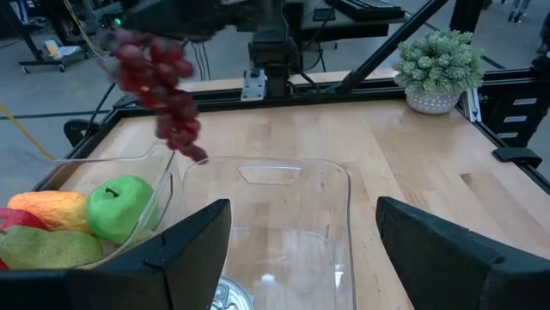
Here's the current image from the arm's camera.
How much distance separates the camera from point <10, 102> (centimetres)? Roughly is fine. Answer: Close to 285 centimetres.
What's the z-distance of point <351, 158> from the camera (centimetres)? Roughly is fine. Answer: Approximately 45 centimetres.
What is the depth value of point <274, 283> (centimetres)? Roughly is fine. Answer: Estimated at 30 centimetres.
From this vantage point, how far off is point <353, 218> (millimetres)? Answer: That's 358 millimetres.
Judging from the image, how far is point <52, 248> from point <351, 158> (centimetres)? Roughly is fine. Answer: Looks like 40 centimetres.
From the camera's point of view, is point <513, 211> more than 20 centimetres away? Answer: Yes
